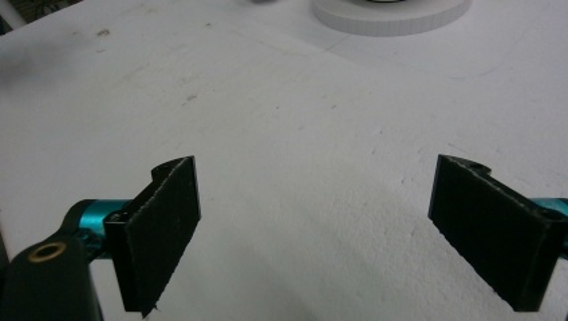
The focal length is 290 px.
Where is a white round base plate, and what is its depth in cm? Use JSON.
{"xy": [358, 16], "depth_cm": 28.1}
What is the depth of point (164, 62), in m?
0.305
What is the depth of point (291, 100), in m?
0.235
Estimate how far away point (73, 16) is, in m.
0.458
